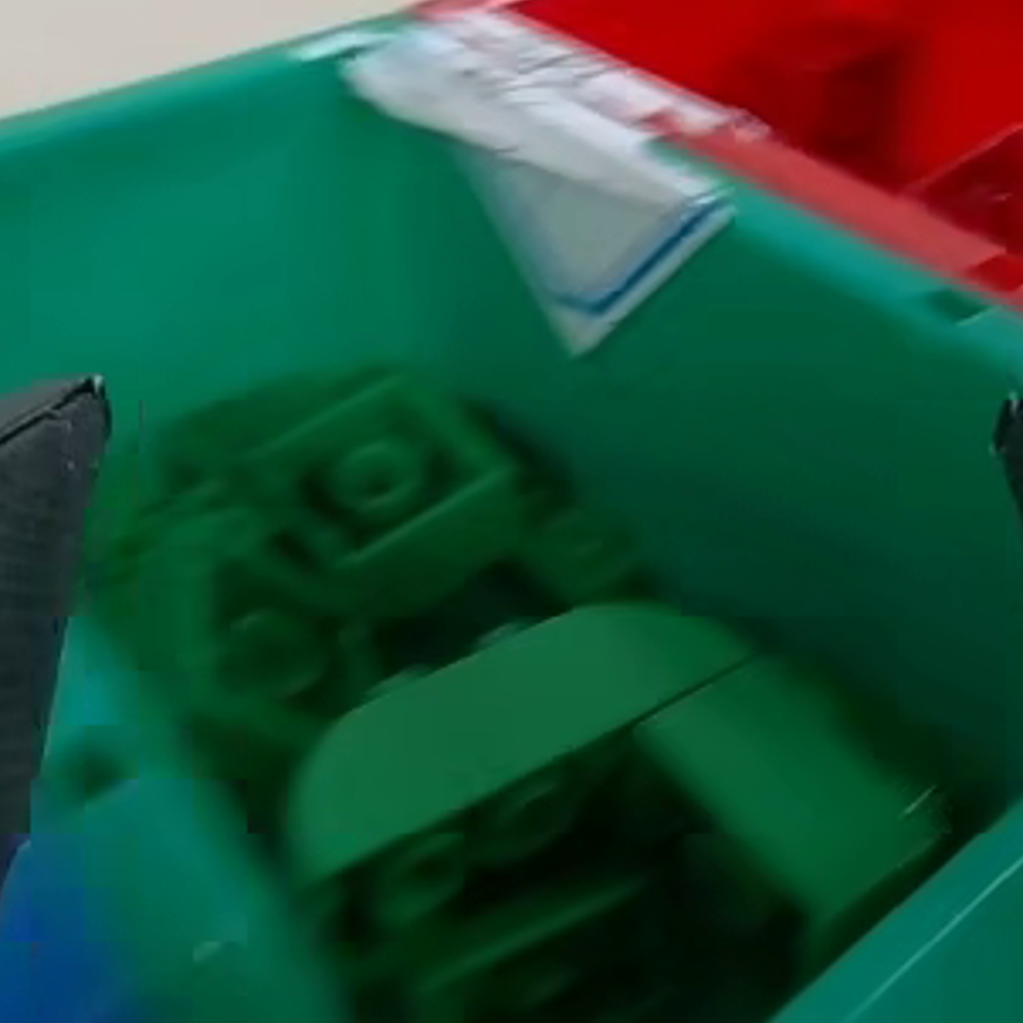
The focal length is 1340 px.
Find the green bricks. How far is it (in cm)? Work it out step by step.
Position in the image: (465, 719)
Endpoints: (342, 963), (842, 713)
Span in the image = √((842 - 342)² + (963 - 713)²) = 559 px
True span ≈ 7.1 cm
Depth = focal length × true span / span in the image = 1340 × 7.1 / 559 = 17.0 cm
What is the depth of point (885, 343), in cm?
17.5
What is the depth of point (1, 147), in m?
0.201
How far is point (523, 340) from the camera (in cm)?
23.6
